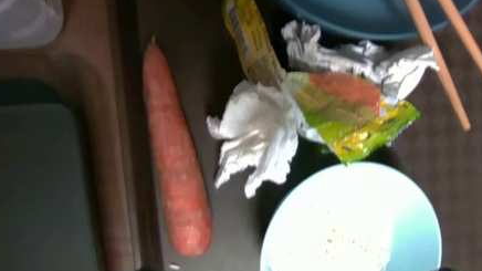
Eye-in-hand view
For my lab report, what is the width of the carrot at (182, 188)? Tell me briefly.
About 0.023 m across.

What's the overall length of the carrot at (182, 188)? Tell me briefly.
It's about 0.128 m long.

